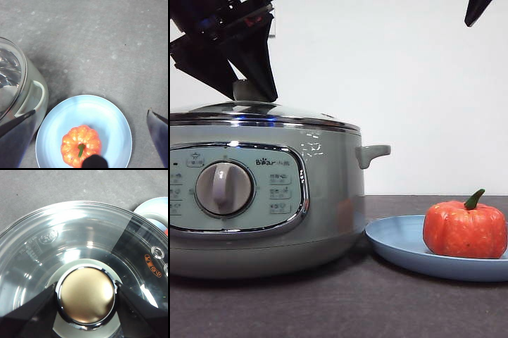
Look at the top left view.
Input: The dark grey tabletop at pixel (x=117, y=42) — depth? Report lengths in m.
Output: 0.476 meters
Input: The plate at pixel (x=107, y=115) — depth? Report lengths in m.
Output: 0.363 meters
Input: The pumpkin at pixel (x=81, y=145) — depth? Report lengths in m.
Output: 0.288 meters
Input: Point (x=100, y=159) — depth? Report lengths in m.
Output: 0.196 meters
Input: Point (x=111, y=75) — depth? Report lengths in m.
Output: 0.421 meters
Input: Point (x=83, y=5) — depth? Report lengths in m.
Output: 0.584 meters
